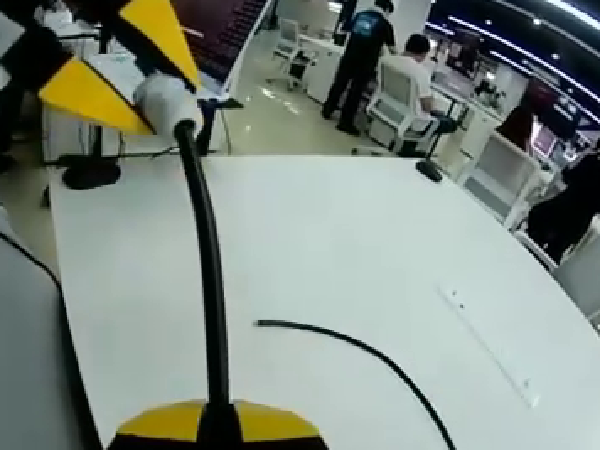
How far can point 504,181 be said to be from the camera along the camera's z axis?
2.03 m

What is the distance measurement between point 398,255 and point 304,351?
1.038 ft

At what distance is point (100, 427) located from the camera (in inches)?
9.53

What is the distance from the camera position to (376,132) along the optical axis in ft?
11.13

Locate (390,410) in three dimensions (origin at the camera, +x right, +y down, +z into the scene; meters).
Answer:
(0.117, 0.214, 0.373)

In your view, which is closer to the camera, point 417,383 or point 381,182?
point 417,383

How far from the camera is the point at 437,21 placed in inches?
218.87

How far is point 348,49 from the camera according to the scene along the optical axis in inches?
132.98

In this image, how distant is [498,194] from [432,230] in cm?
165.7

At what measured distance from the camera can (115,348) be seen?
1.028ft

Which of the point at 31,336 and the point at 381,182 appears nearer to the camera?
the point at 31,336

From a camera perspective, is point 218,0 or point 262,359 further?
point 218,0

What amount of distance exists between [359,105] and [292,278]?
3454 millimetres

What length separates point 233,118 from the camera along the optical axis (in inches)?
119.46

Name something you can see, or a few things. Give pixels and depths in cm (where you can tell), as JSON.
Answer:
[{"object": "white table", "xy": [359, 260], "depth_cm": 59.0}, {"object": "black cable", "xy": [208, 260]}]

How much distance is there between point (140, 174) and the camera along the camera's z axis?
0.57m

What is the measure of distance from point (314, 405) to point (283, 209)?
363mm

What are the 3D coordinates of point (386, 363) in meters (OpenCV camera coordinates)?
(0.120, 0.176, 0.431)
